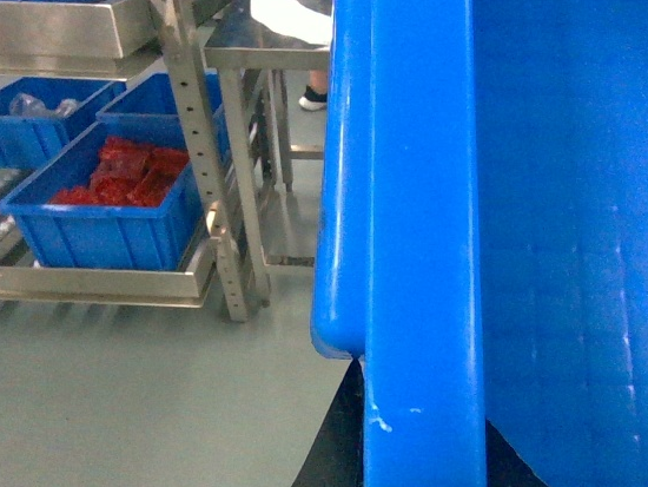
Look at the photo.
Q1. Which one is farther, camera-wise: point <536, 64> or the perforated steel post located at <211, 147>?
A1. The perforated steel post located at <211, 147>

